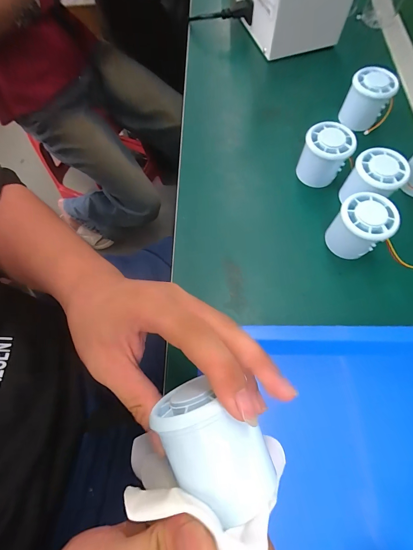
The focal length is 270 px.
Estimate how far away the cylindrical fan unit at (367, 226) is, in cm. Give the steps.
Endpoints: (327, 246), (392, 202)
Physical size ≈ 8.8 cm
Apparent size = √((392 − 327)² + (246 − 202)²) = 78 px
Distance = focal length × physical size / apparent size = 270 × 8.8 / 78 = 30.5 cm
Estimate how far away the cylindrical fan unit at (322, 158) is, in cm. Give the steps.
Endpoints: (344, 125), (300, 182)
Physical size ≈ 9.0 cm
Apparent size = √((344 − 300)² + (182 − 125)²) = 72 px
Distance = focal length × physical size / apparent size = 270 × 9.0 / 72 = 33.8 cm
